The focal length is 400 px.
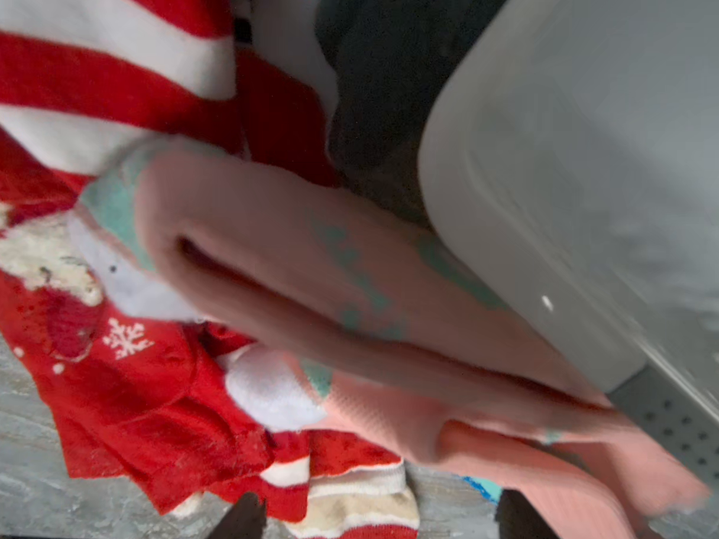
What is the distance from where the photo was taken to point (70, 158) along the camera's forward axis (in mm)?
115

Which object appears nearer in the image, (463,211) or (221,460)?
(463,211)

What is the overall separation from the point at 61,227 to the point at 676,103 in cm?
20.1

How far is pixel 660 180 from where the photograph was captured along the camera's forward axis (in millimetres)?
138

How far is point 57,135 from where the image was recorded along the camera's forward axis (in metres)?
0.112

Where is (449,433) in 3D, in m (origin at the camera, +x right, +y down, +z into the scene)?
(0.022, 0.037, 0.093)

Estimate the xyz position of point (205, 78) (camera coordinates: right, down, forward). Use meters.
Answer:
(-0.041, -0.047, 0.111)

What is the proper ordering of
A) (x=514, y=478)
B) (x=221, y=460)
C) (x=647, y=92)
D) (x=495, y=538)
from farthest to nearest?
(x=495, y=538) → (x=221, y=460) → (x=647, y=92) → (x=514, y=478)

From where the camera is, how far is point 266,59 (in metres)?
0.127

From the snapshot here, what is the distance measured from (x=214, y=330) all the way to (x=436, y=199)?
0.372 feet

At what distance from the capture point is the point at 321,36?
100mm

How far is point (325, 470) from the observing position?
7.74 inches

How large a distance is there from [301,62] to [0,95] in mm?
78

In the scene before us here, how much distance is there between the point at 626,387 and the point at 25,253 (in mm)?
171

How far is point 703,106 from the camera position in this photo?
12.9 cm

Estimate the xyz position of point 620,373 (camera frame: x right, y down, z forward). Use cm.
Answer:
(5.5, 2.0, 7.9)

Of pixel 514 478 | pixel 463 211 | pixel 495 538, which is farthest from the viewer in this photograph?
pixel 495 538

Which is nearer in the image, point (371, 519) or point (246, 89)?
point (246, 89)

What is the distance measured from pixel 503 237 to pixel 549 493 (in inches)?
3.14

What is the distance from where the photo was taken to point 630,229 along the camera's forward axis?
146 millimetres

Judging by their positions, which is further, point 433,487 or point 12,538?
point 12,538

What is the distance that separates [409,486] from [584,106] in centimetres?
18.4

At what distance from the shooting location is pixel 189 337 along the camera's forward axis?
15.6 centimetres
